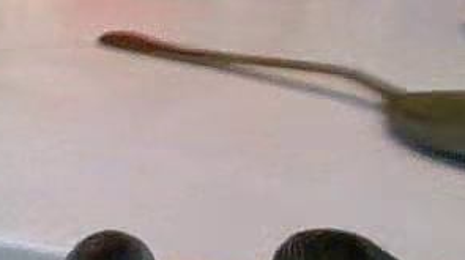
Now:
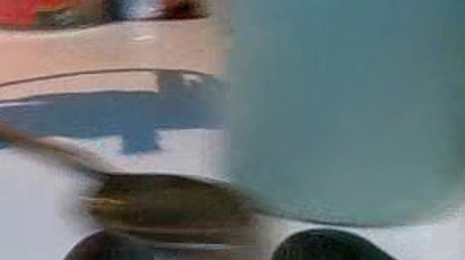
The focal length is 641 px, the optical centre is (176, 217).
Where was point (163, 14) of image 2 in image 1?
out of view
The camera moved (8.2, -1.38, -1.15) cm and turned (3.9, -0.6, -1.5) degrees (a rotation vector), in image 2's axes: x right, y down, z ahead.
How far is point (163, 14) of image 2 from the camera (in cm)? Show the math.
In image 1: out of view, so can't triangulate
Estimated depth ≈ 51.5 cm
